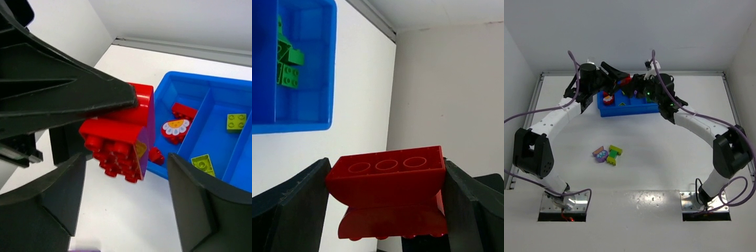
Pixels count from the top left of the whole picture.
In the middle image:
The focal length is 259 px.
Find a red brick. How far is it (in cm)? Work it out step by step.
Position in the image: (387, 174)
Opposite edges: (333, 196), (440, 191)
Span in the image = √((440 - 333)² + (196 - 191)²) = 107 px
Physical span ≈ 5.7 cm
Distance from the camera = focal length · physical span / span in the image = 259 · 5.7 / 107 = 13.8 cm
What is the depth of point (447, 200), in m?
0.13
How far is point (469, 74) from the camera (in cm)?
76.3
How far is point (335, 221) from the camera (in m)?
0.58
